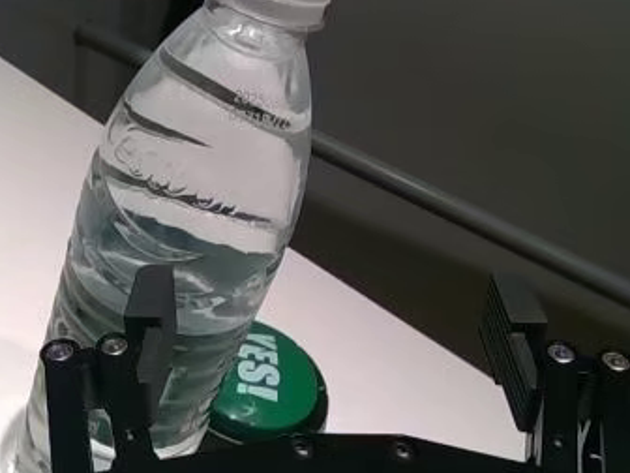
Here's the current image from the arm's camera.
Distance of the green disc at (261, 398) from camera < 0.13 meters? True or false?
false

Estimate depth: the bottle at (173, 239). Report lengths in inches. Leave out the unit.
7.2

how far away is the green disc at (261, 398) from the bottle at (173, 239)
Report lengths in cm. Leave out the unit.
14.8

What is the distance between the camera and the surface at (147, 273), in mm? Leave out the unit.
168

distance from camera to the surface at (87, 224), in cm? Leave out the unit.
19.1

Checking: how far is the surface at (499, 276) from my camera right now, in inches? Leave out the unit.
6.7

